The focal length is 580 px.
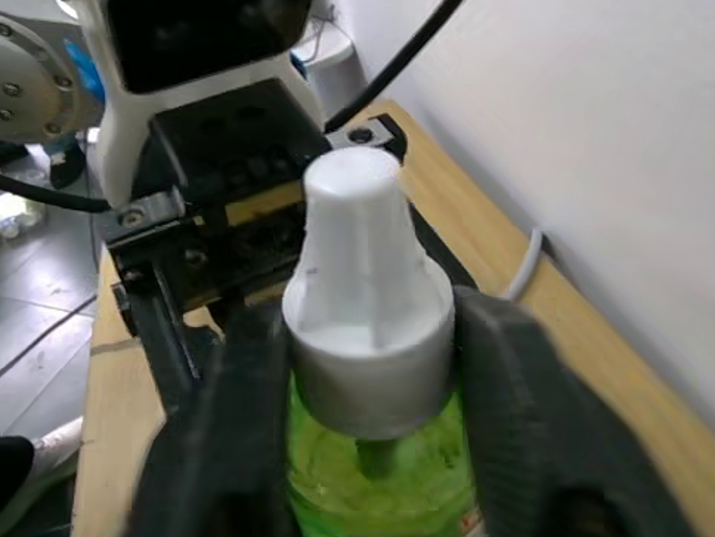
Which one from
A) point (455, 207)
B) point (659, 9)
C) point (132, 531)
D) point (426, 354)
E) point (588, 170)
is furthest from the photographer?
point (455, 207)

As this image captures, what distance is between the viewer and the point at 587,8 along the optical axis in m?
0.266

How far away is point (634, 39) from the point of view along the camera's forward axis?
0.244m

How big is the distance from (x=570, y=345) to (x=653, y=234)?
0.227ft

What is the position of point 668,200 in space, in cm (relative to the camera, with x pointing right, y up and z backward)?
(13.6, 3.0, -26.1)

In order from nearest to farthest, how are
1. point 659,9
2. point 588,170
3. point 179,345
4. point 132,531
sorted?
point 132,531 → point 179,345 → point 659,9 → point 588,170

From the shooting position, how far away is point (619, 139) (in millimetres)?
279

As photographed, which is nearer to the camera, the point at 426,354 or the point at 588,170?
the point at 426,354

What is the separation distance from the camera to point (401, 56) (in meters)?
0.192

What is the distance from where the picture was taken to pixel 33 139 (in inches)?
8.37

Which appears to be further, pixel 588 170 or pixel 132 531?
pixel 588 170

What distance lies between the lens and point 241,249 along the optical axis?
0.143m

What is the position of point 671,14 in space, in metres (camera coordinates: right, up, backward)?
(0.118, 0.096, -0.221)

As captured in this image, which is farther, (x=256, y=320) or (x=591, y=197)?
(x=591, y=197)

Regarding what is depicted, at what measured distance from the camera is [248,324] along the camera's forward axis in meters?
0.084

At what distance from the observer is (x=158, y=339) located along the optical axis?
0.130m

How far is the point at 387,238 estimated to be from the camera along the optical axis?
0.252 feet

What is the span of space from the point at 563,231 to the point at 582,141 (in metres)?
0.069

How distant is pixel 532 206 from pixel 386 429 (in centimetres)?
32.5

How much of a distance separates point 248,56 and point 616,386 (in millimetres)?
243

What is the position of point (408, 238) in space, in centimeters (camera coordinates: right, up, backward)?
(0.7, 0.4, -8.0)

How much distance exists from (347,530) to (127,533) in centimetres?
5.1

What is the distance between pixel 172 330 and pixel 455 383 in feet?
0.229
